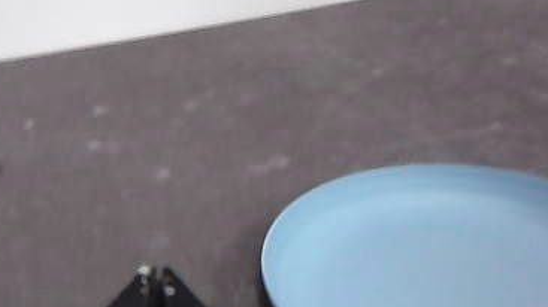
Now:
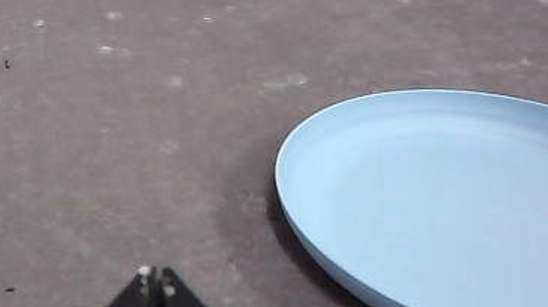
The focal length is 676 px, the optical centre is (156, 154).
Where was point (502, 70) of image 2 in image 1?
[473, 136]
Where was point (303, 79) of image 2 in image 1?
[285, 161]
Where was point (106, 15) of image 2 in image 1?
[93, 111]
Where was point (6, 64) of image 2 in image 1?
[0, 170]
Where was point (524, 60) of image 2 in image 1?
[494, 124]
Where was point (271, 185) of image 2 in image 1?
[259, 273]
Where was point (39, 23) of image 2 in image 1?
[29, 124]
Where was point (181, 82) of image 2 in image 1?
[168, 173]
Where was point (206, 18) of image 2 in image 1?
[188, 106]
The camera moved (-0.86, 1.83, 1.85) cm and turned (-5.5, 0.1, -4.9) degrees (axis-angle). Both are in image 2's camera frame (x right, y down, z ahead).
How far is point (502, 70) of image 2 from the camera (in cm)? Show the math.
Same point in image 1: (473, 136)
Lens distortion: small
Without the rotation = (473, 136) rotated by (5.5, -0.1, 4.9) degrees = (476, 98)
Shift in y = 98 − 70 = 28 px
Pixels from centre = 98 − 154 = -56 px
Depth = (focal length × move down − pixels from centre × move ahead) ÷ shift = (676 × 1.83 − (-56) × 1.85) ÷ 28 = (1237.08 − (-103.6)) ÷ 28 = 1340.68 ÷ 28 = 47.9 cm
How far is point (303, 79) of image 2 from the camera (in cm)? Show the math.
Same point in image 1: (285, 161)
Lens distortion: small
Without the rotation = (285, 161) rotated by (5.5, -0.1, 4.9) degrees = (286, 107)
Shift in y = 107 − 79 = 28 px
Pixels from centre = 107 − 154 = -47 px
Depth = (focal length × move down − pixels from centre × move ahead) ÷ shift = (676 × 1.83 − (-47) × 1.85) ÷ 28 = (1237.08 − (-86.95)) ÷ 28 = 1324.03 ÷ 28 = 47.3 cm
